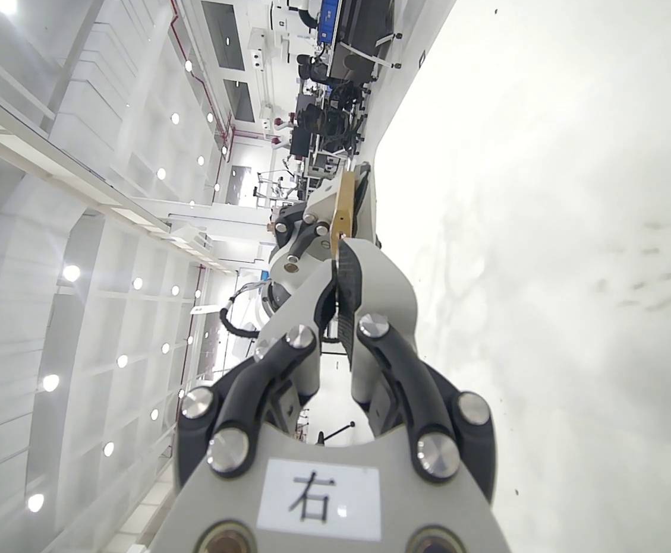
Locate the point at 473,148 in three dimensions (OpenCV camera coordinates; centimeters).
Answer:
(13.8, -12.6, 27.9)

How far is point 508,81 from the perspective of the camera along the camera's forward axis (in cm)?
23.2

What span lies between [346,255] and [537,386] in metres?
0.181

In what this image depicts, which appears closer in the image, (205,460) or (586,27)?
(205,460)

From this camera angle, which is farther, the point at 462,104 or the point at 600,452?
the point at 462,104

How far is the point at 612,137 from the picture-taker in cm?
15.1

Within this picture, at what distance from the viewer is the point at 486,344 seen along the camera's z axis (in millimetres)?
257

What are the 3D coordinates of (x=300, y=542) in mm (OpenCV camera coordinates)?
(-6, 44, 47)

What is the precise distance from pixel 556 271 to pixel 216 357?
6169mm

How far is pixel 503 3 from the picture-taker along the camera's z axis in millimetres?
231

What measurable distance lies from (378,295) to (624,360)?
146mm

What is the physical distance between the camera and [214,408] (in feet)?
0.230

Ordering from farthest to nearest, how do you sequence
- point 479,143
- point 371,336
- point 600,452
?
point 479,143
point 600,452
point 371,336

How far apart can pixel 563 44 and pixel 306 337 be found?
25.5 cm

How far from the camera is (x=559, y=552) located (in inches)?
6.82

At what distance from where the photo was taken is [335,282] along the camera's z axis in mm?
115

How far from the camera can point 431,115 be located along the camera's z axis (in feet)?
1.222

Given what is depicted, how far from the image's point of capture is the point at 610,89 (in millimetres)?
149

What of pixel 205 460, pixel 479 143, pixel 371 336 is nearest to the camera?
pixel 205 460

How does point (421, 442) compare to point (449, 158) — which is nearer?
point (421, 442)

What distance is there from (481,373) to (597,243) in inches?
5.77

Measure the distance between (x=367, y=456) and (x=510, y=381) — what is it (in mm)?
216

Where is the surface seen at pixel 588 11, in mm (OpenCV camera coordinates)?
(158, -163, 156)
